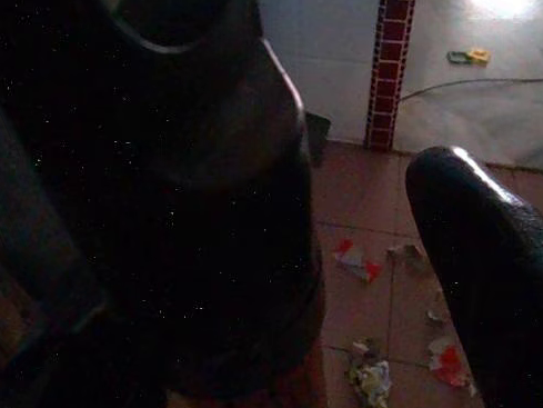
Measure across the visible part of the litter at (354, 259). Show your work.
Actual span ≈ 10.0 cm
Opposite edges: (337, 247), (377, 275)
Span in pixels = √((377 - 337)² + (275 - 247)²) = 49 px
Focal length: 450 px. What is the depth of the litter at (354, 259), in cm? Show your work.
Depth = focal length × actual span / span in pixels = 450 × 10.0 / 49 = 91.8 cm
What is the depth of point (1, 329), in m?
0.68
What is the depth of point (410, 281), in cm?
90.3
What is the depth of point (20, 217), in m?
0.62
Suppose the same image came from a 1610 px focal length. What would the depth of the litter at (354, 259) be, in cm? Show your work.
Depth = focal length × actual span / span in pixels = 1610 × 10.0 / 49 = 328.6 cm
